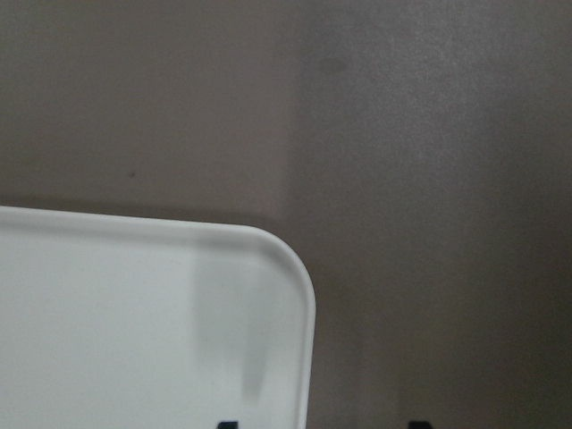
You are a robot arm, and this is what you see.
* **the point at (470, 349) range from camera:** 17 centimetres
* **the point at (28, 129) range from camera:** 22 centimetres
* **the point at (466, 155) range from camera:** 18 centimetres
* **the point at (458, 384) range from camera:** 17 centimetres
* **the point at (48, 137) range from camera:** 22 centimetres
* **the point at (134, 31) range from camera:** 22 centimetres
